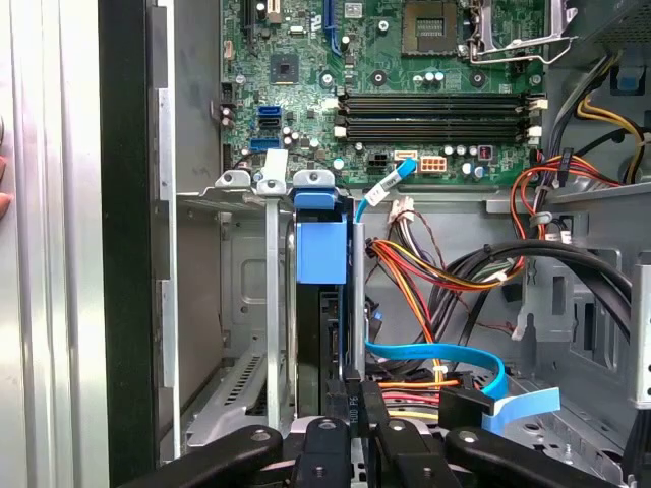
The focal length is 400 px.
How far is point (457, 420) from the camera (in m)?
0.127
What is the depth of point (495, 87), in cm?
30.2
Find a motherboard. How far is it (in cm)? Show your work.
Location: (358, 85)
Edges: (220, 93), (541, 93)
Size in pixels = 541 - 220 = 321 px
Physical size: about 23.7 cm
Depth = focal length * physical size / size in pixels = 400 * 23.7 / 321 = 29.5 cm
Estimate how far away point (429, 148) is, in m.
0.303
